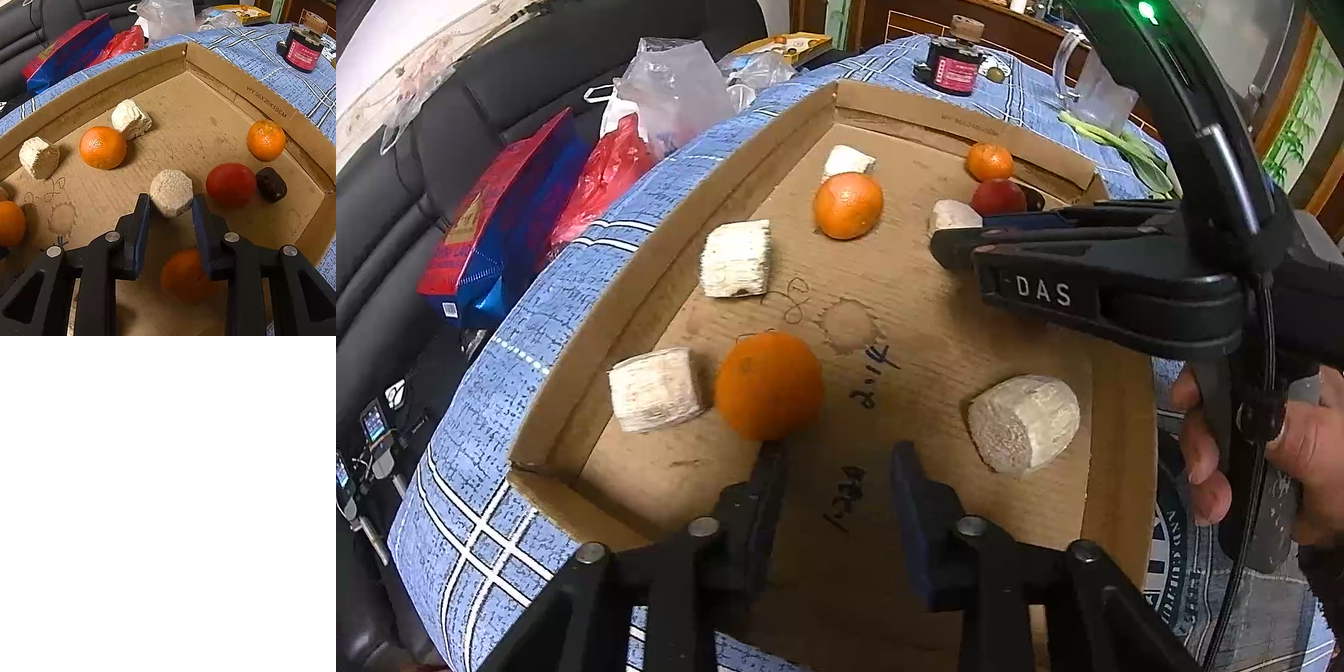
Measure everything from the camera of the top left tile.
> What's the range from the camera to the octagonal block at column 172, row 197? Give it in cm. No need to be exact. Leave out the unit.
11
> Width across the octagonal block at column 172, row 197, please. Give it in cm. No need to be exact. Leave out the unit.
3
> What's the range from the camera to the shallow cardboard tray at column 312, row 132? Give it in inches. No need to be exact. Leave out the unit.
5
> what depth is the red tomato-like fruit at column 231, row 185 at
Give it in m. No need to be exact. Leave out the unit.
0.11
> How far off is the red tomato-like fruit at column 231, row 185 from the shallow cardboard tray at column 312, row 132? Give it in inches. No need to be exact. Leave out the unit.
3
